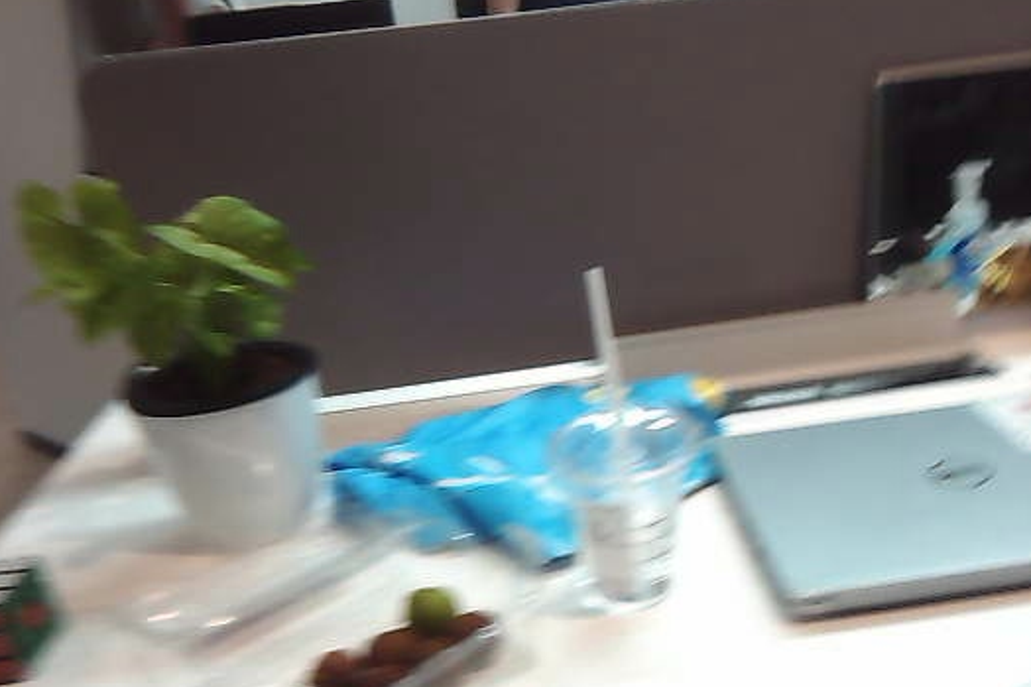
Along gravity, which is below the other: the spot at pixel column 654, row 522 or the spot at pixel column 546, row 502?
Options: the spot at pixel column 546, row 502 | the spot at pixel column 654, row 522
the spot at pixel column 546, row 502
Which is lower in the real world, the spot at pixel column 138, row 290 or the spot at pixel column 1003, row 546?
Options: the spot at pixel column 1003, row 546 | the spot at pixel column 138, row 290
the spot at pixel column 1003, row 546
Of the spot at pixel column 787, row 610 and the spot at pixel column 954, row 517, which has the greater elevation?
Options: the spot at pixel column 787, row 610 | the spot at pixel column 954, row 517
the spot at pixel column 954, row 517
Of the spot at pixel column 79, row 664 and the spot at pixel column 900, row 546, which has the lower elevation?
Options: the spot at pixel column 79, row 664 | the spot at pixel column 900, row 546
the spot at pixel column 79, row 664
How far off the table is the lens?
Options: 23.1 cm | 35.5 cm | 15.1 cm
35.5 cm
